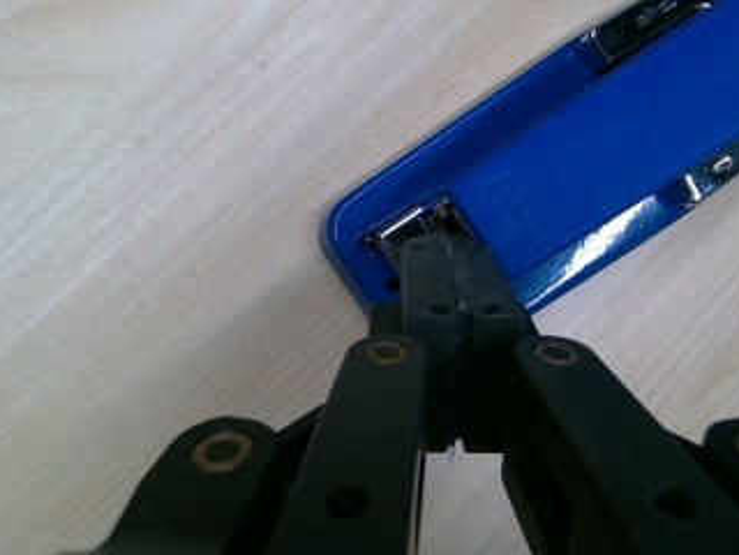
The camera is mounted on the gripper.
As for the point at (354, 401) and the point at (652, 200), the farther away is the point at (652, 200).
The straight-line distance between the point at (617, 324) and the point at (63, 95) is 15.3cm.
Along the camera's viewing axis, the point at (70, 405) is 11.9cm out.
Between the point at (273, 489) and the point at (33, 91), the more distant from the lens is the point at (33, 91).
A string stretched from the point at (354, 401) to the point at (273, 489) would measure 1.4cm.
